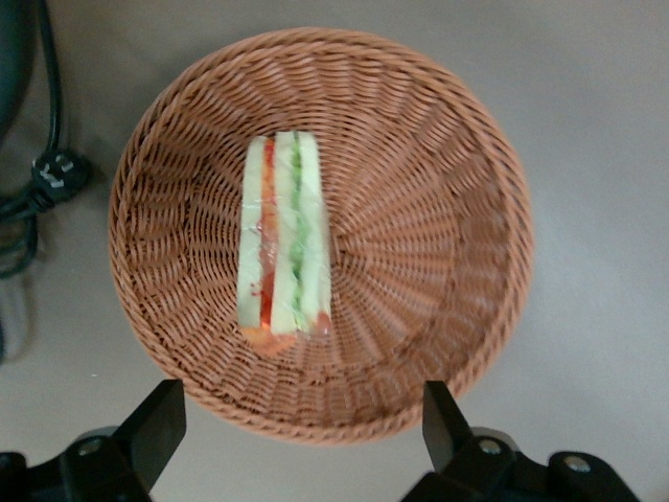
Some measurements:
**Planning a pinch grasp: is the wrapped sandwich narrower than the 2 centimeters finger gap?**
Nope

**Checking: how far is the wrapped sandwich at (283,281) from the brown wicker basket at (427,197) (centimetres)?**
13.9

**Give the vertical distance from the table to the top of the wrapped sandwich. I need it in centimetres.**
12.6

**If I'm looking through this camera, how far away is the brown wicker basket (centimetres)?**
30.4

